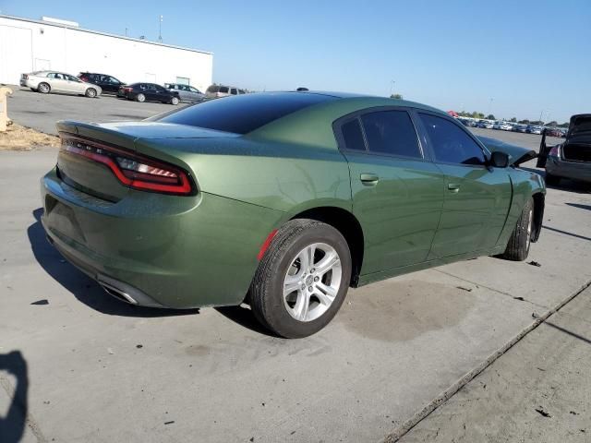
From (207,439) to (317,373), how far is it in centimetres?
80

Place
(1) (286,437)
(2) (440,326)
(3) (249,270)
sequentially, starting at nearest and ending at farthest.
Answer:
1. (1) (286,437)
2. (3) (249,270)
3. (2) (440,326)

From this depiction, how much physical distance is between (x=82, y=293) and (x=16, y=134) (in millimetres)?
8732

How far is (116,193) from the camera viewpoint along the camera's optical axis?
262 centimetres

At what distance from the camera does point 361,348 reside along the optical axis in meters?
3.12

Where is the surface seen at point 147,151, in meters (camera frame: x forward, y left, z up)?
(2.50, 0.76, 0.36)

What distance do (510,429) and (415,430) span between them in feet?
1.65

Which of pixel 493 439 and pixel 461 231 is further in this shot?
pixel 461 231

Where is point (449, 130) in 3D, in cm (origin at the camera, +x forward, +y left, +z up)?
(421, -132, 78)

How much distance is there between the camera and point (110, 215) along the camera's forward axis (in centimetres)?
254

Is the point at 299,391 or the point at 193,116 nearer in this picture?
the point at 299,391

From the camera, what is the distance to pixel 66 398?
2.35 m

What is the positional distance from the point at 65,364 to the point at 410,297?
261cm

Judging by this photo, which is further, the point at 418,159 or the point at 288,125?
the point at 418,159

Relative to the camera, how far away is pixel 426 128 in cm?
391

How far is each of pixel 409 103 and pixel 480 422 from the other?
2392mm

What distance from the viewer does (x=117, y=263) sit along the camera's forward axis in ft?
8.39

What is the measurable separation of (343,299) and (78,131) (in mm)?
1991

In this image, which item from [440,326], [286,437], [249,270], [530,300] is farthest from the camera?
[530,300]

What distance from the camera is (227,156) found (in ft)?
8.52

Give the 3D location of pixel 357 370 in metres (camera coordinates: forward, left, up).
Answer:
(2.87, -0.37, -0.88)

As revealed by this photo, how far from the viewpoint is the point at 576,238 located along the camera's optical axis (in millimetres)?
6730

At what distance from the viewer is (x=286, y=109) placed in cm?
331
